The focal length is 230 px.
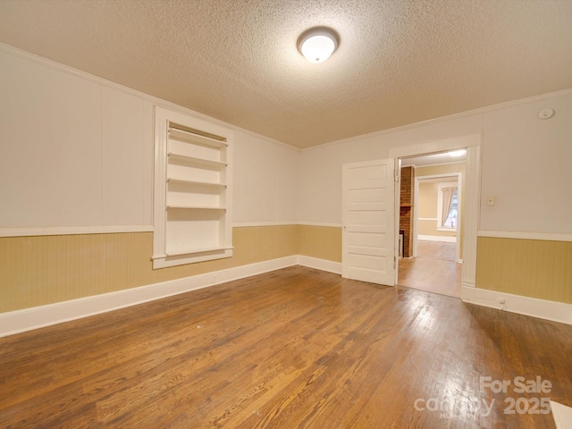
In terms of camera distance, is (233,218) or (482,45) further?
(233,218)

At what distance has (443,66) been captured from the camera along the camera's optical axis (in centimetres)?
212

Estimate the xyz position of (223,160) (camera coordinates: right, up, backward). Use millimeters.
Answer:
(-998, 868, -3631)

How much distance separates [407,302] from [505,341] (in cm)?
98

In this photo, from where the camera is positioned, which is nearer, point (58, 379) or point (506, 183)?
point (58, 379)

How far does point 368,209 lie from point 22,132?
14.0 feet

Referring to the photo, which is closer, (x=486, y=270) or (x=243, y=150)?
(x=486, y=270)

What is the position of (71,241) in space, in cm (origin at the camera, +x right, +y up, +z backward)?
(-221, -28, -232)

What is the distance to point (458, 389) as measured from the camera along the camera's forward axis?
4.91 ft

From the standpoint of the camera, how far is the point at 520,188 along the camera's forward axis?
271cm

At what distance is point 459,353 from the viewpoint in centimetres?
188

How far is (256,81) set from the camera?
8.03 feet

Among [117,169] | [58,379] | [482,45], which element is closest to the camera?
[58,379]

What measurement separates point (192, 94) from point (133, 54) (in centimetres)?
72

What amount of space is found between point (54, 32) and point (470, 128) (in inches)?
178

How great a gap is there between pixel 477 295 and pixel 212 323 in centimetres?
331

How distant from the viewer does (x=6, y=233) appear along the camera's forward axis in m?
2.01

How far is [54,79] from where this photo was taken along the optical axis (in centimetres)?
221

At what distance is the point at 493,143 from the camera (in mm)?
2871

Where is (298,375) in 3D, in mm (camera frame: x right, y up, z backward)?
(85, -1141, -1599)

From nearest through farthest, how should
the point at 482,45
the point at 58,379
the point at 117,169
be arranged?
the point at 58,379 → the point at 482,45 → the point at 117,169

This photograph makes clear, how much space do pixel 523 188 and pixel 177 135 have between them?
4432mm

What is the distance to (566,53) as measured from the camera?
6.28 ft
